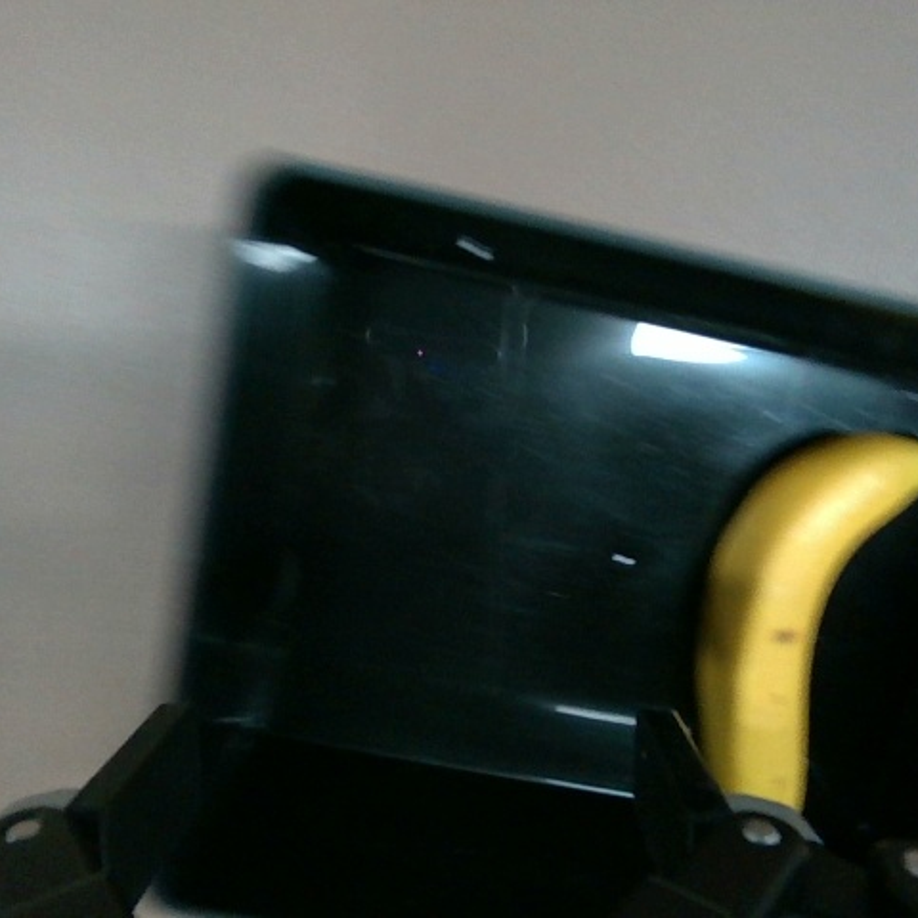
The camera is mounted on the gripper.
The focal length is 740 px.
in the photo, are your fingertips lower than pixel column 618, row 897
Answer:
No.
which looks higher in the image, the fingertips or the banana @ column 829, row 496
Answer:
In the image, the banana @ column 829, row 496 appears higher than the fingertips.
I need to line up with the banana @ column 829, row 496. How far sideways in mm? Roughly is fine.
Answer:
155 millimeters to the right, roughly.
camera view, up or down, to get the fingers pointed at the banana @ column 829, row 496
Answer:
That's a move up.
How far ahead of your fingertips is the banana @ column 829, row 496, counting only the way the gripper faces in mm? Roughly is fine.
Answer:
About 133 millimeters.
